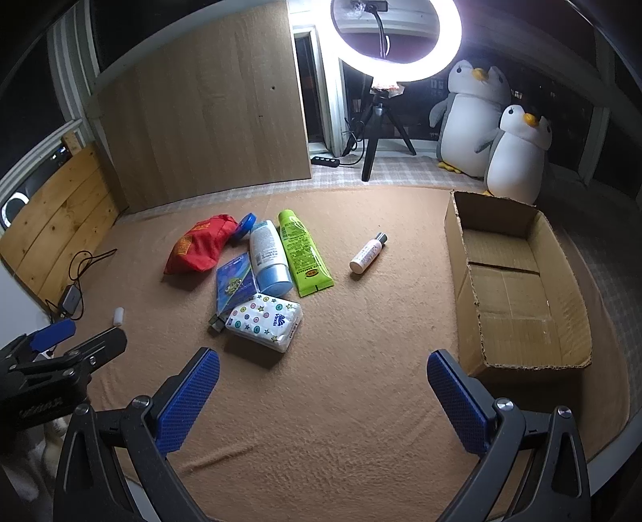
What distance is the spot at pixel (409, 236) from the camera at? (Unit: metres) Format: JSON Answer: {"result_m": 0.353}
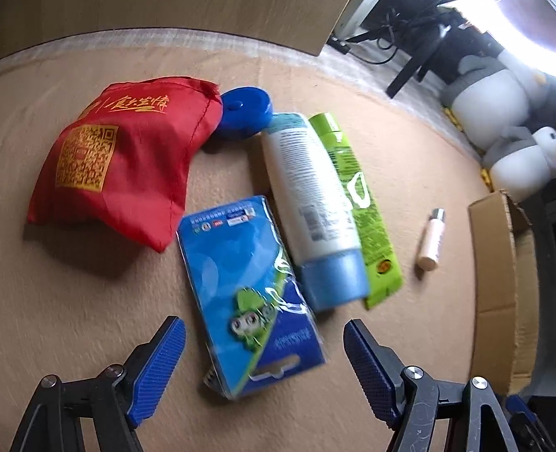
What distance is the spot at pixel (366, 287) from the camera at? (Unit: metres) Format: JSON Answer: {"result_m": 0.147}
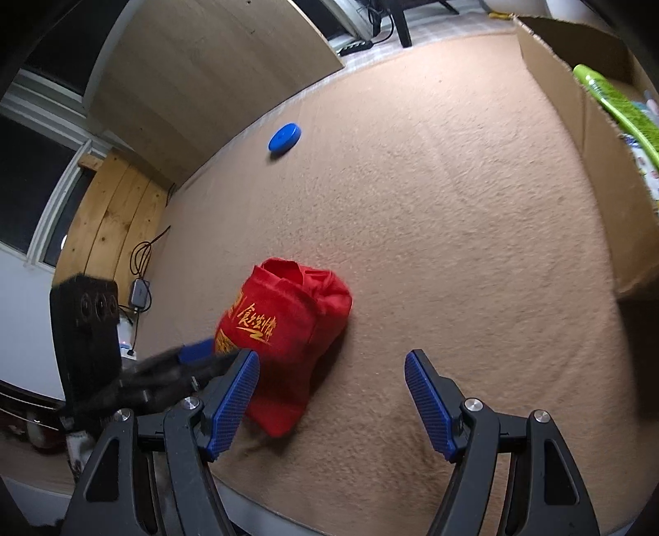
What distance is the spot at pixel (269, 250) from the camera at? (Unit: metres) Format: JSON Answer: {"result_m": 0.245}
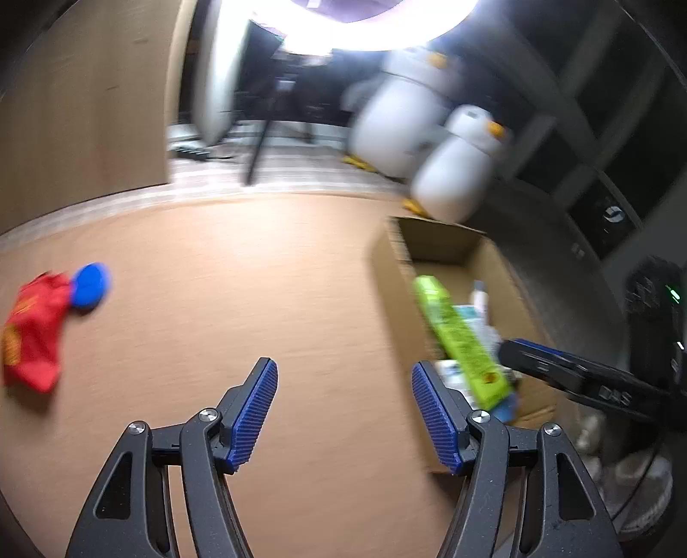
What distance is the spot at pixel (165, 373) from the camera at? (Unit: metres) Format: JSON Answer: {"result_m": 0.175}
